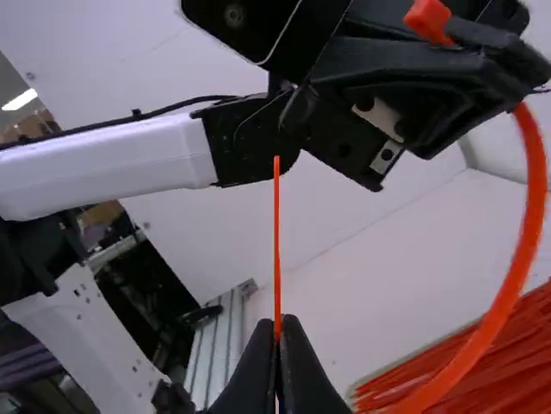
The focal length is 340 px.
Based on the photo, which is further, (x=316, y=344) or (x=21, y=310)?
(x=316, y=344)

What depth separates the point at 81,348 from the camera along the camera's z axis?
32.0cm

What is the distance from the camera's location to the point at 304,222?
0.844 meters

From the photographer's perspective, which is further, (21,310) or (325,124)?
(21,310)

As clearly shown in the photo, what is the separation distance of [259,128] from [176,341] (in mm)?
2217

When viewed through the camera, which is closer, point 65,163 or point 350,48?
point 350,48

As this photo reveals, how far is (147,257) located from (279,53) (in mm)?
1850

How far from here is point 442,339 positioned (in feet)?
1.581

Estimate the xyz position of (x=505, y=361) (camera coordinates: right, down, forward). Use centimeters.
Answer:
(27.9, 18.3, 40.7)

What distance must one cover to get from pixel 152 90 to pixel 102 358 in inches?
22.30

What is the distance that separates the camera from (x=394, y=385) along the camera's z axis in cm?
45.8

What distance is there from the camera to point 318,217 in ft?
2.768

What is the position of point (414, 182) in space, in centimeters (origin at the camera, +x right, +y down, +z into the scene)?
(34.5, -7.1, 84.1)

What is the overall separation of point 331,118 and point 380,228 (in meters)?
0.713

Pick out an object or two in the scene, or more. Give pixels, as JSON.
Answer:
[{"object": "cable tie", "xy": [275, 242]}]

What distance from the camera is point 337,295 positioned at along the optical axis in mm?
694

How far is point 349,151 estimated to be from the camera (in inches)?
6.58

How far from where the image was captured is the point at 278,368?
76 mm
